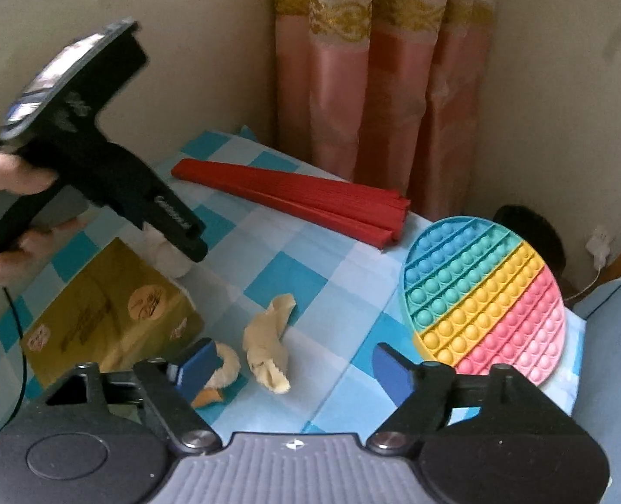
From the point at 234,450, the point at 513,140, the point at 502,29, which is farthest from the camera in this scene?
the point at 513,140

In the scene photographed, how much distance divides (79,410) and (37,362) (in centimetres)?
17.7

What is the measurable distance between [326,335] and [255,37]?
0.418 meters

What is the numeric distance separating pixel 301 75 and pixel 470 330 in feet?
1.339

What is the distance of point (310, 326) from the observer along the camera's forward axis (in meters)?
0.256

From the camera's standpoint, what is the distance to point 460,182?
82.8cm

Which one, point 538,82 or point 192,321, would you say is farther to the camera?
point 538,82

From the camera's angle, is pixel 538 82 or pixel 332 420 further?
pixel 538 82

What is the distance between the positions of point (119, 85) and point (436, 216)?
2.248 feet

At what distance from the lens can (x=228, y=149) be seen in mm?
389

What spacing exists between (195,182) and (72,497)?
1.165ft

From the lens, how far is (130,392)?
8.0 centimetres

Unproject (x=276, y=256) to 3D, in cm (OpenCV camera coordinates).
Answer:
(-3.1, 0.4, 29.5)

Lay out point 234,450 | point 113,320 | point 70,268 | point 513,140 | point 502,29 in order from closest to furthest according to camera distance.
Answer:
point 234,450 → point 113,320 → point 70,268 → point 502,29 → point 513,140

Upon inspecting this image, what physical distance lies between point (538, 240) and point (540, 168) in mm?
208

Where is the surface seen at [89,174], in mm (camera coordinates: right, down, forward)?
(-113, -42, 136)

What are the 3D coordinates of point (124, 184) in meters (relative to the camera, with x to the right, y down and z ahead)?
(-0.091, -0.035, 0.138)

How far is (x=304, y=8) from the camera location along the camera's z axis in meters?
0.346

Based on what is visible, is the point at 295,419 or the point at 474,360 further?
the point at 474,360

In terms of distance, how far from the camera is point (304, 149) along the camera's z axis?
20.73 inches

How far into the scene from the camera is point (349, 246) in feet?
1.003

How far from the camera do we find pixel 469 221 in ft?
1.046

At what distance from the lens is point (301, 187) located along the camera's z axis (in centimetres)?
32.6
